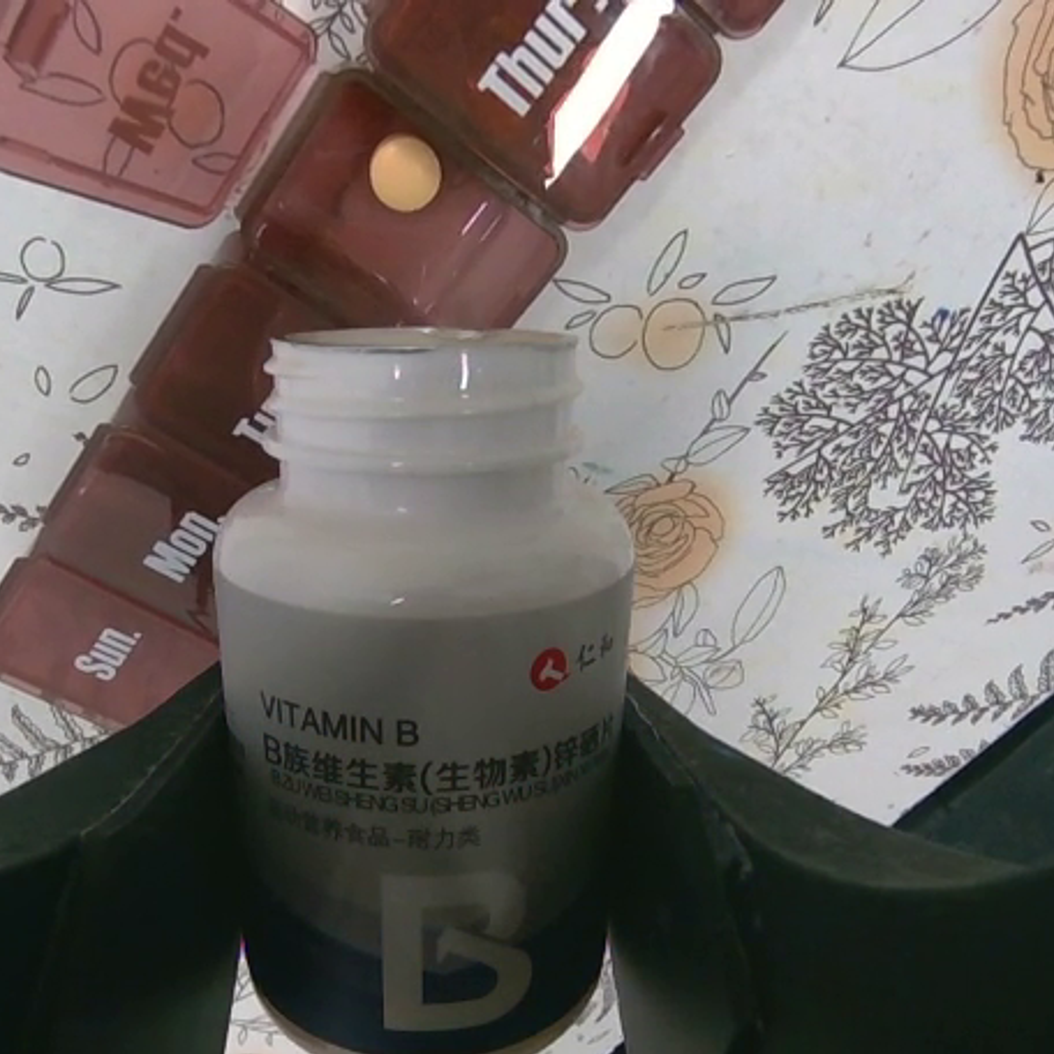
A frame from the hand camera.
To fit around the round pale pill @ column 401, row 169, the fingers should spread 0.4 inches.
